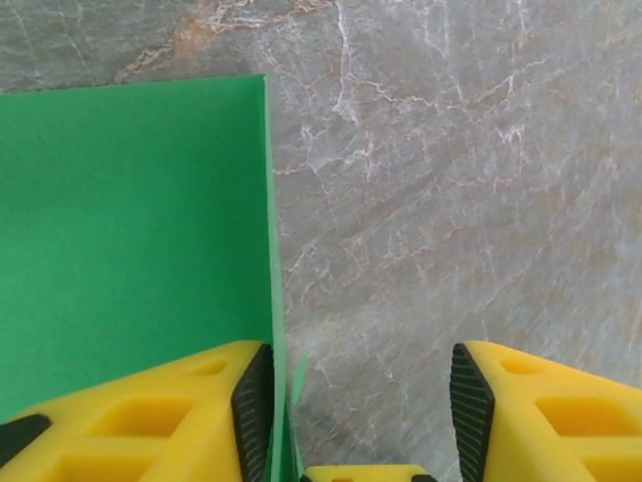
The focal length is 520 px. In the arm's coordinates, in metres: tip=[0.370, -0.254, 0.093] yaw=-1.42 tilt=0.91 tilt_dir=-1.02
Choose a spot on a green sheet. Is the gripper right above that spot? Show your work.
Green sheet: pixel (108, 244)
Where the gripper would land: (155, 276)
Error right in the picture: about -0.012 m
Error up in the picture: about 0.011 m
Picture right, in the arm's axes = (cos(yaw), sin(yaw)) = (cos(-1.42), sin(-1.42)) = (0.150, -0.989)
Picture up, in the arm's axes = (-sin(yaw), cos(yaw)) = (0.989, 0.150)
Move = error right * picture right + error up * picture up = -0.012 * (0.150, -0.989) + 0.011 * (0.989, 0.150) = (0.009, 0.014) m
New position = tip + move = (0.370, -0.254) + (0.009, 0.014) = (0.379, -0.240) m
Distance to move = sqrt(0.009^2 + 0.014^2) = 0.017 m
Lined up (within 0.02 m)? 0.017 < 0.02, so yes
